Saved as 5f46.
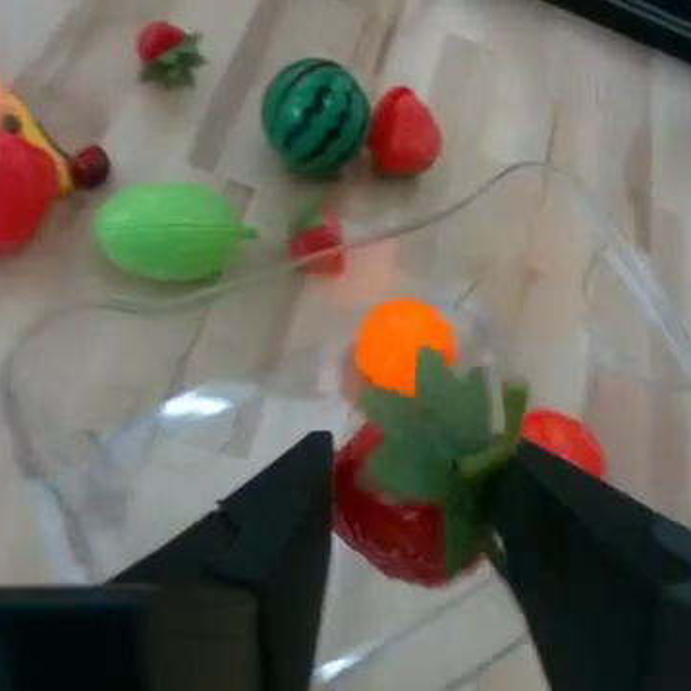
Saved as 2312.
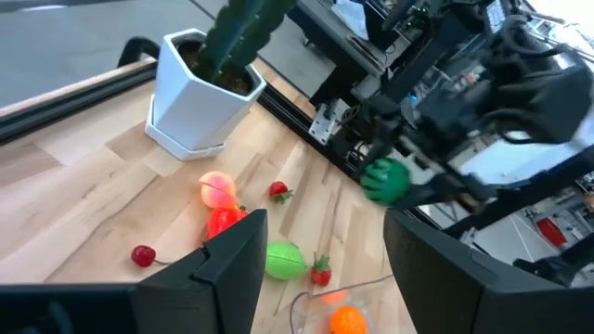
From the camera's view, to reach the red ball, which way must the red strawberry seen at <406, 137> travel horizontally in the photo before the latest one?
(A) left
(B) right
A
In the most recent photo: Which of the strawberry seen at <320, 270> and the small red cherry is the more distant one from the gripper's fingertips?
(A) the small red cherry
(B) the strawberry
B
